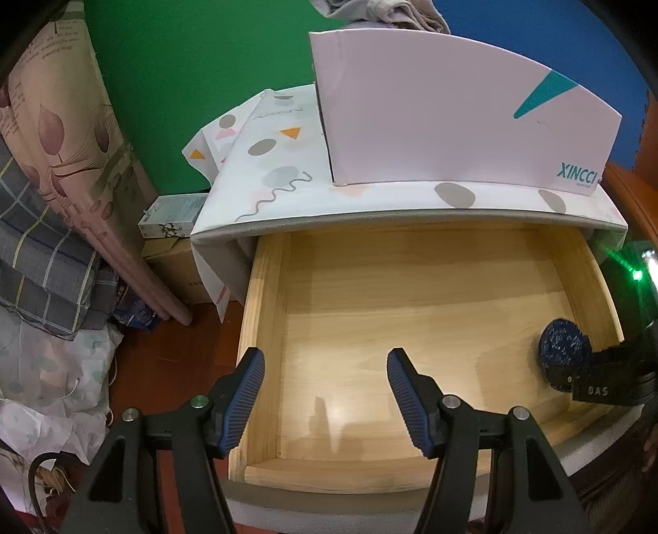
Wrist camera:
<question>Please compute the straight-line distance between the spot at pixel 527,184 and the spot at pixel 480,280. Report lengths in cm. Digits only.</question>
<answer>14.0</answer>
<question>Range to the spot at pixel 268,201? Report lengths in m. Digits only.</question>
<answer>0.177</answer>
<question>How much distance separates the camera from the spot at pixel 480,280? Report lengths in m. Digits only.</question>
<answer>0.267</answer>
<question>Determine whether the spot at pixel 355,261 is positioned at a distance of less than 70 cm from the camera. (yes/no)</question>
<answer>Yes.</answer>
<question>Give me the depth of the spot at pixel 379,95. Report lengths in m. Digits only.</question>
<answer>0.117</answer>
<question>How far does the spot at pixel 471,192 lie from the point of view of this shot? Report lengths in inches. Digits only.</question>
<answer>6.2</answer>
